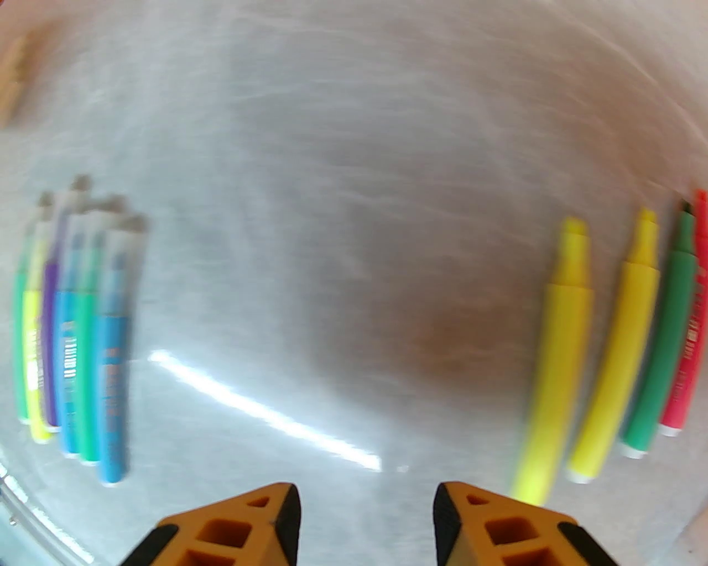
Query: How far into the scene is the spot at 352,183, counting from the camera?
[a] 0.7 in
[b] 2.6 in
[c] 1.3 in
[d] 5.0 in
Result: [d] 5.0 in
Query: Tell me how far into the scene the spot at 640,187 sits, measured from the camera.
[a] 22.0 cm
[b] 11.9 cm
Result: [b] 11.9 cm
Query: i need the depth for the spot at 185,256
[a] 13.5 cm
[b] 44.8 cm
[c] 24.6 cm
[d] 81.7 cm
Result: [a] 13.5 cm
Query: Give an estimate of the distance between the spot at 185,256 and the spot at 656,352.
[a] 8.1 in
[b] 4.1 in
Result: [a] 8.1 in
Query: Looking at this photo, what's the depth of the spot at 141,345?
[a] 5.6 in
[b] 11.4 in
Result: [a] 5.6 in
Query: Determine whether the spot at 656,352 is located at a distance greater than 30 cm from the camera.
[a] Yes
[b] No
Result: [b] No
